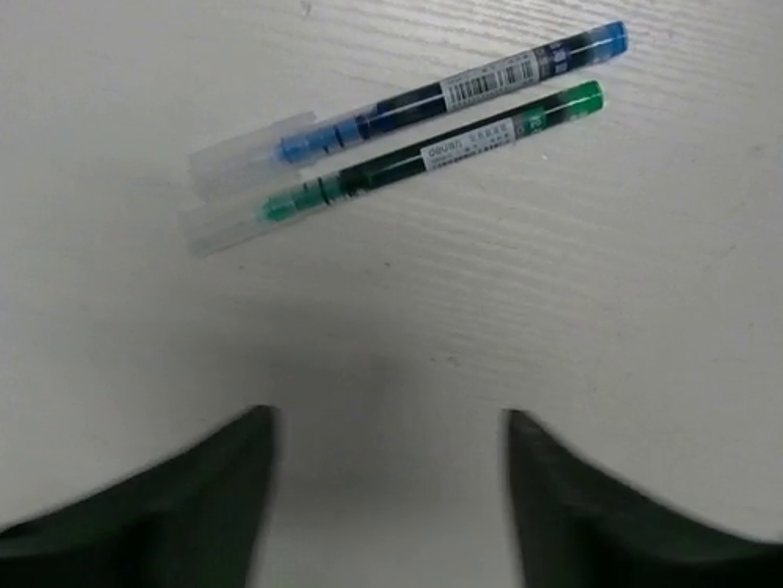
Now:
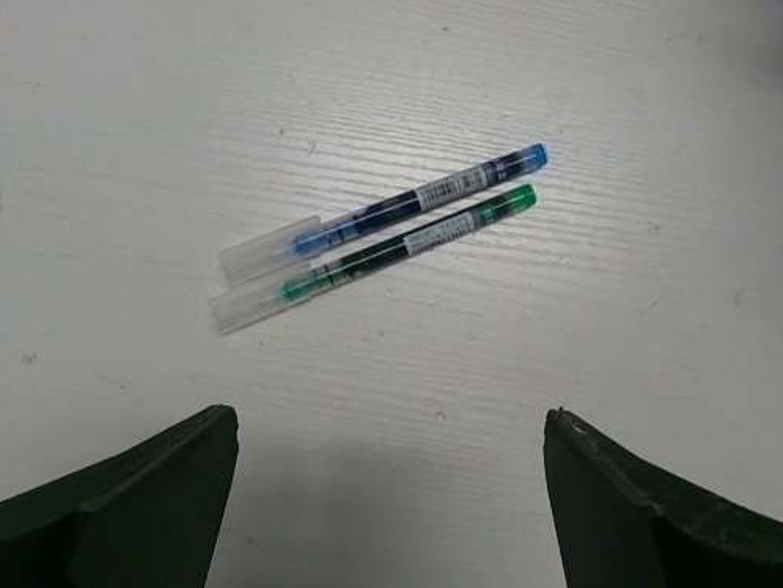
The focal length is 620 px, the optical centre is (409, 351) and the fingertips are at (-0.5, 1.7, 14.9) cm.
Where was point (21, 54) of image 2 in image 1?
out of view
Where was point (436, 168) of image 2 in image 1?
[474, 49]
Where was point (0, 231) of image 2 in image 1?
out of view
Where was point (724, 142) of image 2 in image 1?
out of view
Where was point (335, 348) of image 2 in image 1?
[330, 278]
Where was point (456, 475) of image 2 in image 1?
[467, 425]
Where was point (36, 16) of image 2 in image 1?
out of view
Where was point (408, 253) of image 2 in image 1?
[425, 169]
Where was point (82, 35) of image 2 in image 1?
out of view
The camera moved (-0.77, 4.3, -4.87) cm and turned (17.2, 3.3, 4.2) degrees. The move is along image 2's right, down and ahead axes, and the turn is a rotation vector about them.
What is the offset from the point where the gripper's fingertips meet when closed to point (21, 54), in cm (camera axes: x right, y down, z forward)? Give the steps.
Same point in image 1: out of view, so can't triangulate
Estimated depth ≈ 24.1 cm
Right of the camera ≈ -15.3 cm
Down from the camera ≈ -11.8 cm
From the fingertips = (right, down, depth) − fingertips = (-15.3, -11.8, 24.1) − (-0.5, 1.7, 14.9) = (-14.8, -13.5, 9.2) cm
Is that point where the fingertips would close? no
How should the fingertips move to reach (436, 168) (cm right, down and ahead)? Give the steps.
Same point in image 1: (474, 49)
Lens distortion: small
With the camera's turn undone = (474, 49) rotated by (-17.2, -3.3, -4.2) degrees = (420, 254)
Disparity in y = 254 − 168 = 86 px
Pixels from centre = 254 − 351 = -97 px
Depth = (focal length × move down − pixels from centre × move ahead) / disparity = (620 × 4.3 − (-97) × (-4.87)) / 86 = (2666 − 472.39) / 86 = 2193.61 / 86 = 25.5 cm
Right of the camera = (x − centre x) × depth / focal length = (436 − 409) × 25.5 / 620 = 1.1 cm
Down from the camera = (y − centre y) × depth / focal length = (168 − 351) × 25.5 / 620 = -7.5 cm
From the fingertips = (right, down, depth) − fingertips = (1.1, -7.5, 25.5) − (-0.5, 1.7, 14.9) = (1.6, -9.2, 10.6) cm
Is that point where the fingertips would close? no
